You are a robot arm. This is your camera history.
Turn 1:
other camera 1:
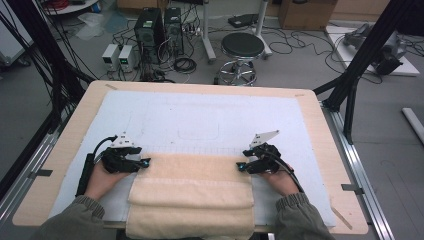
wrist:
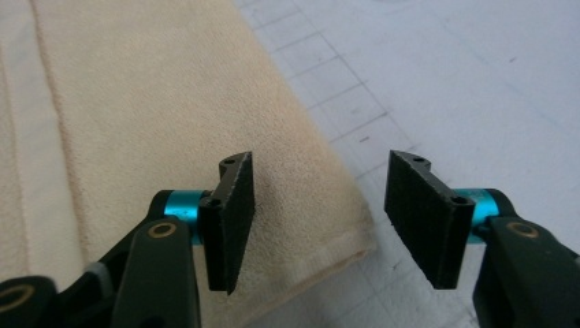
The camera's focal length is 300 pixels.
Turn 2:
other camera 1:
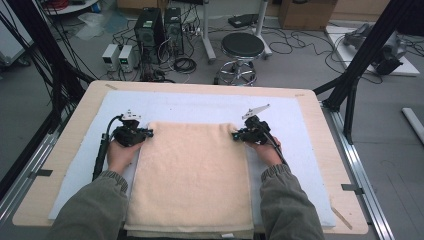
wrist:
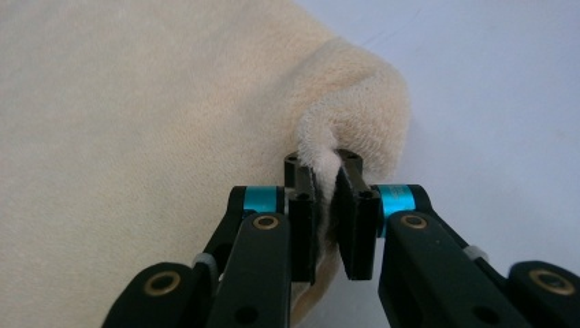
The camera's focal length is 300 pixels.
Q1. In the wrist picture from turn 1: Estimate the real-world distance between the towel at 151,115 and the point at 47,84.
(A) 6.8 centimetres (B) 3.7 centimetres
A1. A

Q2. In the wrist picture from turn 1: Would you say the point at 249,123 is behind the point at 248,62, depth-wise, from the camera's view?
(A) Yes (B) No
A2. B

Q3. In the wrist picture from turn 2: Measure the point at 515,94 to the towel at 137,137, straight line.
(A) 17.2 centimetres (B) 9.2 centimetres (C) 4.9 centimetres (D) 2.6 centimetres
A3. A

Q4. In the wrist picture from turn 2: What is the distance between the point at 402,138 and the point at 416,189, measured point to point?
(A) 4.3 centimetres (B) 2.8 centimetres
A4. B

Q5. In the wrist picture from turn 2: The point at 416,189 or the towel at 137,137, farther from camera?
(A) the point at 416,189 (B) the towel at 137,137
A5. B

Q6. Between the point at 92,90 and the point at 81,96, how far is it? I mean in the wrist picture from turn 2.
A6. 0.6 centimetres

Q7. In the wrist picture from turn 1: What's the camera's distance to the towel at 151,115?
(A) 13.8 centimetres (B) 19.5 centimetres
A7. A

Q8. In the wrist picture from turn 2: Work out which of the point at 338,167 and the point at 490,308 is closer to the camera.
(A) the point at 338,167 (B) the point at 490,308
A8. B

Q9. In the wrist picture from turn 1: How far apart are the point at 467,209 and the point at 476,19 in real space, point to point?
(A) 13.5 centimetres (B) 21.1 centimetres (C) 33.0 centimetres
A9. A

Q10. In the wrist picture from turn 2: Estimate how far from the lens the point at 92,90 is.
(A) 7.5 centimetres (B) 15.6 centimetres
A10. B

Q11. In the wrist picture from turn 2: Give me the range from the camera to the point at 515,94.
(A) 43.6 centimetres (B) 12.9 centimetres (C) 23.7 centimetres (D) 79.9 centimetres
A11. B

